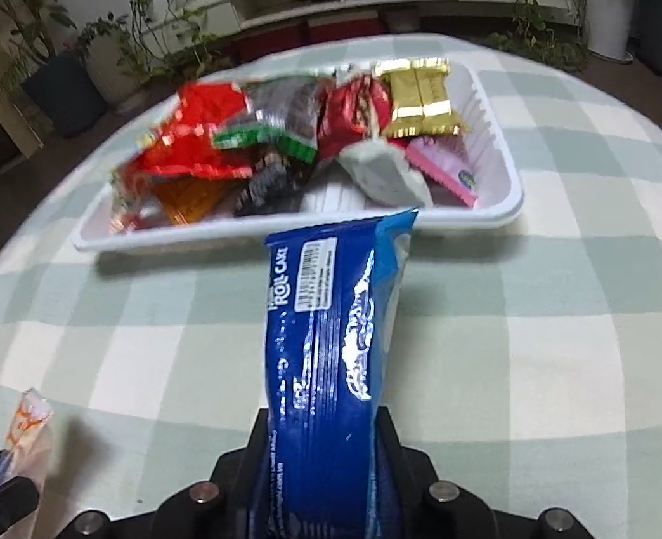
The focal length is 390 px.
Query: How much distance separates the camera from pixel [224, 135] in mm? No need to be exact.
Result: In this image, the depth of pixel [224, 135] is roughly 208 mm.
Query: How much distance separates the camera from pixel [240, 331] in mm? No need to be exact.
Result: In this image, the depth of pixel [240, 331] is roughly 190 mm.
Query: How much distance separates the camera from pixel [132, 297] in mm? No need to be exact.
Result: In this image, the depth of pixel [132, 297] is roughly 224 mm.
Query: How much distance separates the camera from pixel [235, 18] in mm? No need to be exact.
Result: In this image, the depth of pixel [235, 18] is roughly 1514 mm.
